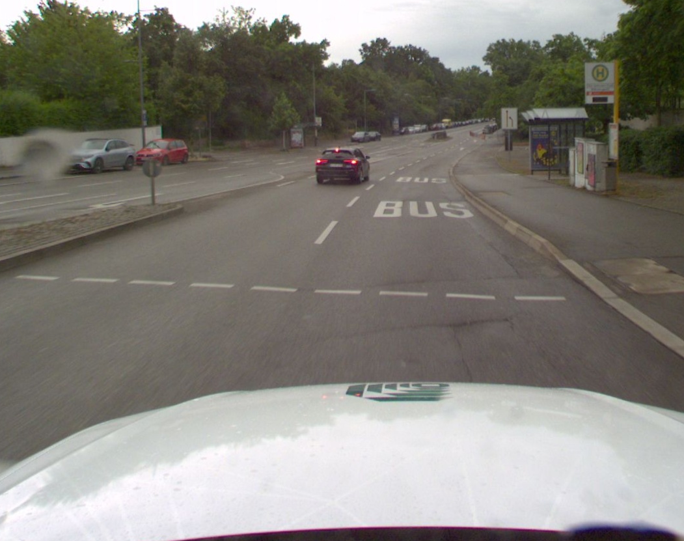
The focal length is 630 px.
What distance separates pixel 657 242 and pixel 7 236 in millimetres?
8956

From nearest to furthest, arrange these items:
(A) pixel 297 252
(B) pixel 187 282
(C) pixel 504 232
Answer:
(B) pixel 187 282, (A) pixel 297 252, (C) pixel 504 232

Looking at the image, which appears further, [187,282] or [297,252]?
[297,252]

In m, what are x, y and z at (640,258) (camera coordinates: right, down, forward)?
(3.60, -0.14, 7.47)

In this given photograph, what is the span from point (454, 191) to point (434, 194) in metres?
1.36

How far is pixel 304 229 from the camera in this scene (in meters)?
11.2

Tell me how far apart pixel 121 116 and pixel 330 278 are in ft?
138

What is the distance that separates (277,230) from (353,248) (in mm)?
2207

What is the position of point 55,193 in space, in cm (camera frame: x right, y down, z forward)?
(-845, -233, 1937)

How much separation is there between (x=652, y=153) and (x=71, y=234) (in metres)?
20.3

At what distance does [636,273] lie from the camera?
272 inches

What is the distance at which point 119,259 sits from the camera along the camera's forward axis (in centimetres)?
849

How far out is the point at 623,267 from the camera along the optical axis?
7172 millimetres

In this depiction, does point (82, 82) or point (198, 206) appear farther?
point (82, 82)

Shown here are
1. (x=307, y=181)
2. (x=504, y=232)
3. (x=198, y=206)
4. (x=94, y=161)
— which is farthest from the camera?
(x=94, y=161)

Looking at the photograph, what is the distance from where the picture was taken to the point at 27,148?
3562 centimetres

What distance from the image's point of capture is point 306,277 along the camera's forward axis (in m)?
7.38

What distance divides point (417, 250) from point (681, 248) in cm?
346

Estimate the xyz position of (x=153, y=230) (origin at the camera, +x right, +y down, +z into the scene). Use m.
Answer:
(-3.14, -0.70, 10.95)

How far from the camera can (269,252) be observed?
8960mm

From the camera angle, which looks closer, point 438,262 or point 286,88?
point 438,262

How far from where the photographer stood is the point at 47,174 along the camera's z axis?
28.9 meters

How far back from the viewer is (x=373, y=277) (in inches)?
293
